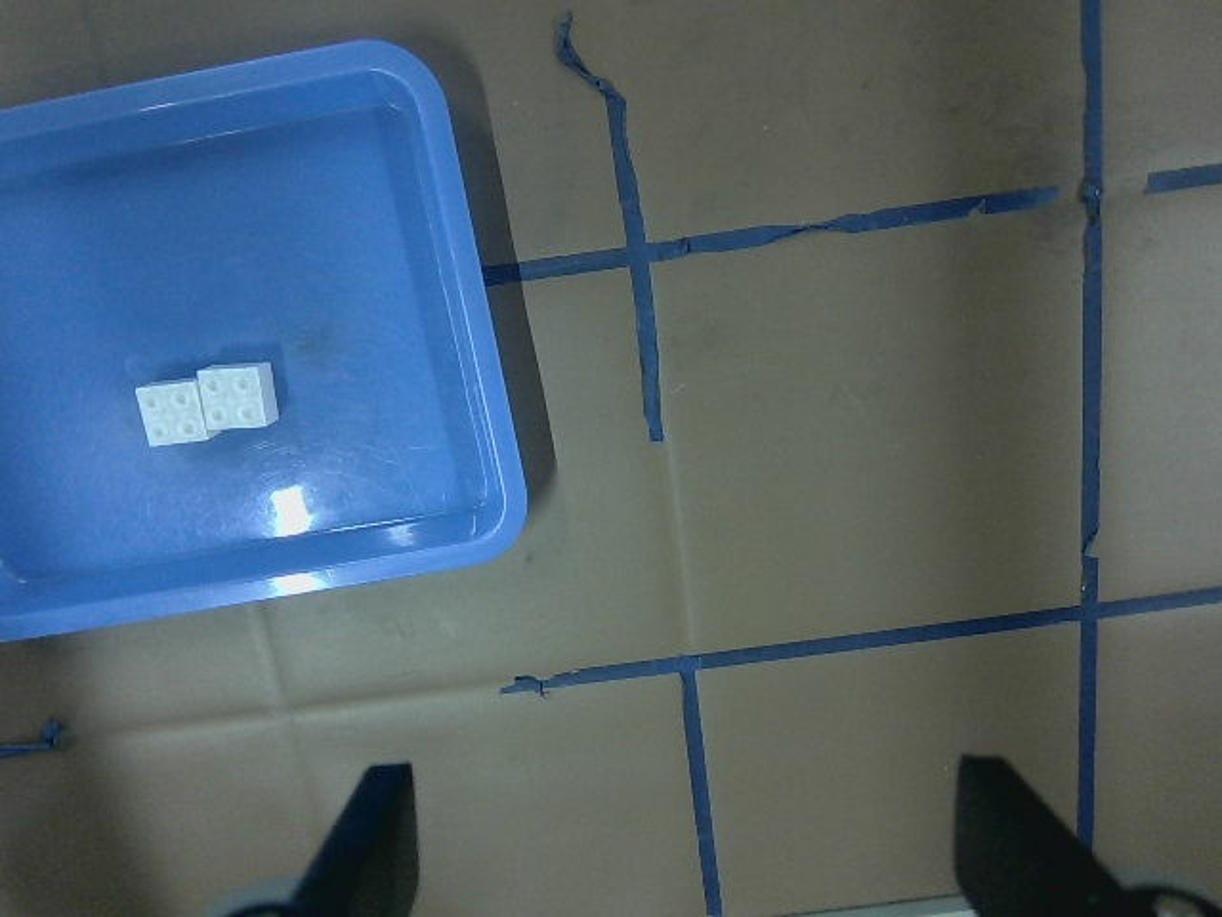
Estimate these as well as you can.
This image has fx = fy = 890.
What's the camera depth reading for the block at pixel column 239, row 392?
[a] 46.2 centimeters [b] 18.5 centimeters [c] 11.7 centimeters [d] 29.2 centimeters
[a] 46.2 centimeters
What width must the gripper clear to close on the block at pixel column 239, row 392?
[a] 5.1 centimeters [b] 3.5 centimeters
[b] 3.5 centimeters
